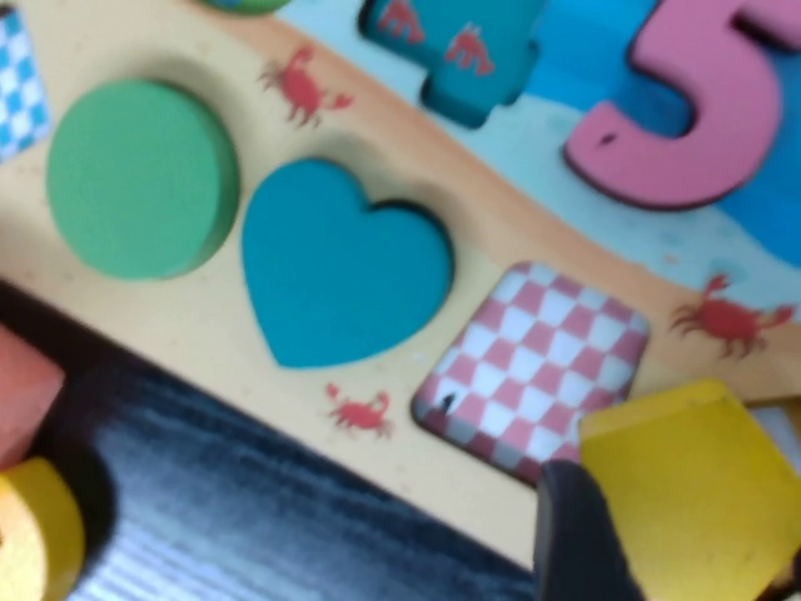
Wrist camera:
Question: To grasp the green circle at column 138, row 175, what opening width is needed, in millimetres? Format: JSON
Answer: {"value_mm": 24}

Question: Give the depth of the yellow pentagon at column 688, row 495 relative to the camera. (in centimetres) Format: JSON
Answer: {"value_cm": 8.5}

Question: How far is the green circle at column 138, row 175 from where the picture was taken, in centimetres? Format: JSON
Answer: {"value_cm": 9.0}

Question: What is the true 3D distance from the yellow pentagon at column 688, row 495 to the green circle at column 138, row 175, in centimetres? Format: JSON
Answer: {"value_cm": 7.3}

